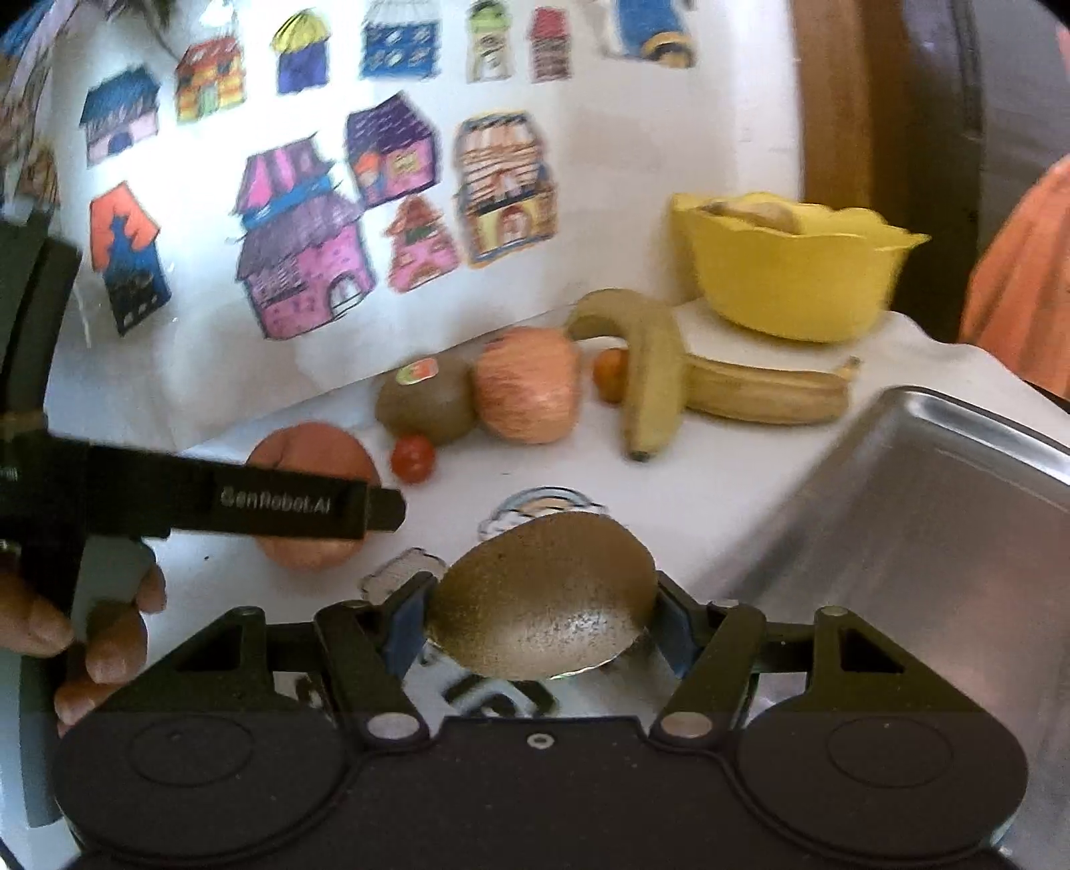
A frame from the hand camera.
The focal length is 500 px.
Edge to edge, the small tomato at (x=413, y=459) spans 2.5 cm.
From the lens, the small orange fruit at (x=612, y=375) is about 29.2 cm away.
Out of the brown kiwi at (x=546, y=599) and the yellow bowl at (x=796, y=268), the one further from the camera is the yellow bowl.
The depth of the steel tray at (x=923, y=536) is 18.3 cm.
